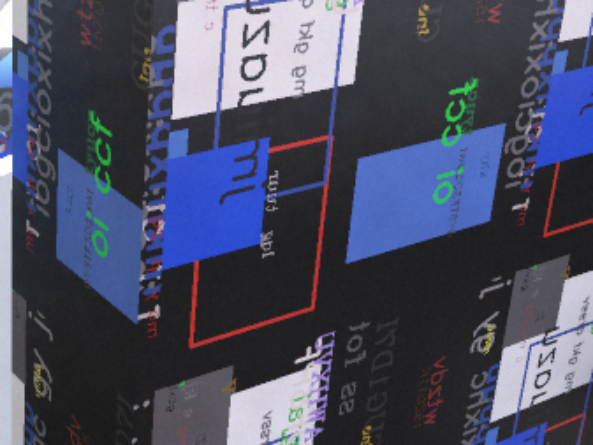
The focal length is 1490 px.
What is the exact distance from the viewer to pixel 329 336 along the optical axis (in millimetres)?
338

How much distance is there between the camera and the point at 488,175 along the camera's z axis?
350mm

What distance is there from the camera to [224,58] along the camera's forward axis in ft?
0.936

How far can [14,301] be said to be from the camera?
34.4cm

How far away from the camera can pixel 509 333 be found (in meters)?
0.382
